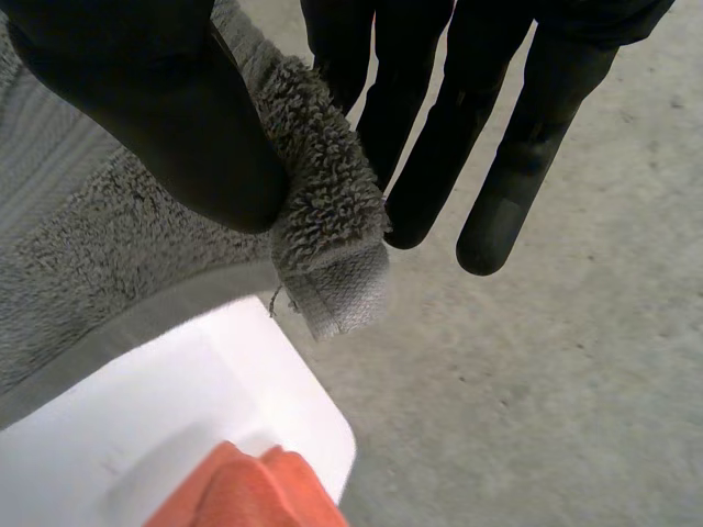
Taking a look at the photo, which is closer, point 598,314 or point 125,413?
point 125,413

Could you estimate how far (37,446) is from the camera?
0.334 m

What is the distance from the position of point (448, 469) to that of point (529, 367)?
22.8 centimetres

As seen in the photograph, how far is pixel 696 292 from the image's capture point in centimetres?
52.5

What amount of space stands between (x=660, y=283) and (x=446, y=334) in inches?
11.19

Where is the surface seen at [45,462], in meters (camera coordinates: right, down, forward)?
(-0.235, 0.158, 0.333)

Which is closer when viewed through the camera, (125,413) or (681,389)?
(125,413)

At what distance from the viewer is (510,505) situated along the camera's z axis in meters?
0.683

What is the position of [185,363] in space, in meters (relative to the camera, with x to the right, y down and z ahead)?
(-0.190, 0.122, 0.504)

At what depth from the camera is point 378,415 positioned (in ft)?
2.388

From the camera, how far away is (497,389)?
0.651 meters

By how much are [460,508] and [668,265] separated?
1.621ft

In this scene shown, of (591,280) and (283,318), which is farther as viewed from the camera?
(283,318)

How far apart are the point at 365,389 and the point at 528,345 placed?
0.271 meters

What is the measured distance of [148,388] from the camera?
0.442 m

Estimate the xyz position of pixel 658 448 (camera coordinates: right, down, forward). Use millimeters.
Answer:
(423, 257, 583)

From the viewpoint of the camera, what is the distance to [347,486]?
0.767 meters

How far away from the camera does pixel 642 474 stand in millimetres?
600

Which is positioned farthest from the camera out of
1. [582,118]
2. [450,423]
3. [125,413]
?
[450,423]

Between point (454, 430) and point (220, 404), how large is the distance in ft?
1.254

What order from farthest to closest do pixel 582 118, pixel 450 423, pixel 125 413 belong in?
pixel 450 423, pixel 582 118, pixel 125 413

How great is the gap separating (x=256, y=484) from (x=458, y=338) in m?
0.368

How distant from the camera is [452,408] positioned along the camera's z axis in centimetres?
68.5
